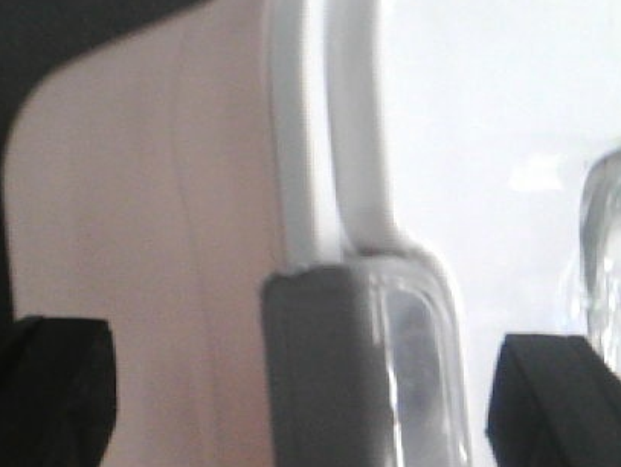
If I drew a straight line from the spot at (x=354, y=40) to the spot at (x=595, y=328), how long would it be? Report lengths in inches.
roughly 4.1 inches
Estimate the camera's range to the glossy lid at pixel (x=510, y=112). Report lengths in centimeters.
Roughly 17.1 centimeters.
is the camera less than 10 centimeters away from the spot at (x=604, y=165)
no
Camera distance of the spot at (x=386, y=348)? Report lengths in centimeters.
Somewhere near 12.8 centimeters.
